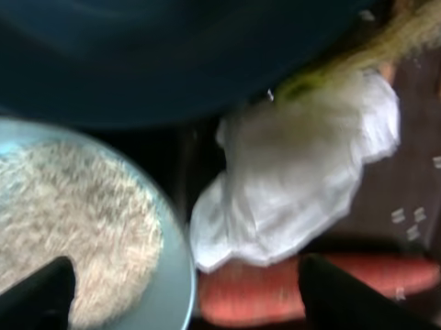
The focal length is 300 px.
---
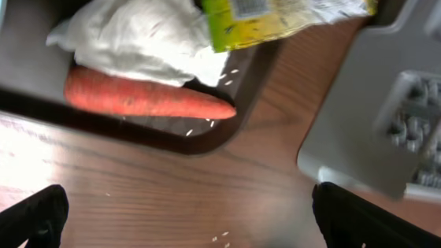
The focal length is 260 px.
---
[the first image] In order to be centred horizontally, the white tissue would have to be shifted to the left.
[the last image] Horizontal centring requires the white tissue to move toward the right.
